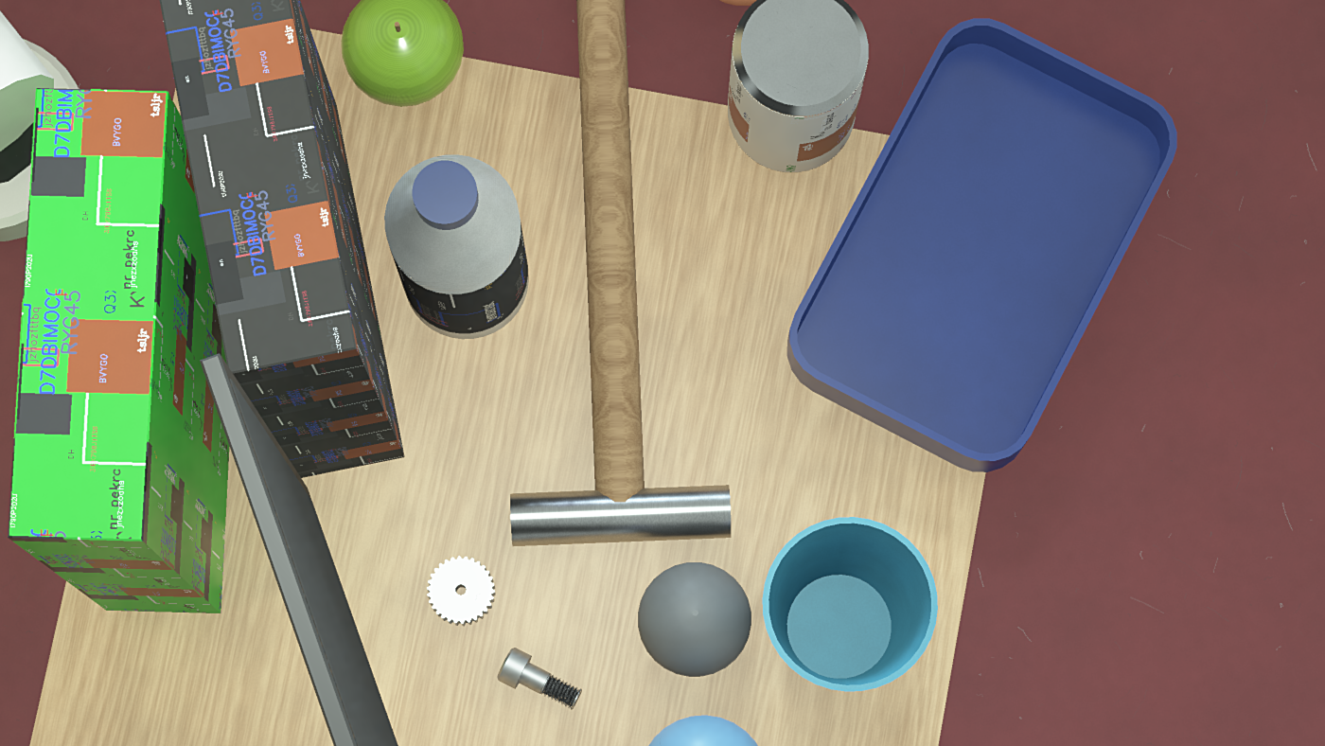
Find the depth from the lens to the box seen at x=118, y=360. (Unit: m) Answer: 1.49 meters.
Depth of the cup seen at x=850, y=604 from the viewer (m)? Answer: 1.74 meters.
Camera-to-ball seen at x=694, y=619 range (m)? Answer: 1.68 meters.
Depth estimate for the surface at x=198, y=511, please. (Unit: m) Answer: 1.64 meters.
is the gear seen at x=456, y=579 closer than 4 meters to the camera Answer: Yes.
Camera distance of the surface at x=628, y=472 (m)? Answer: 1.73 meters.
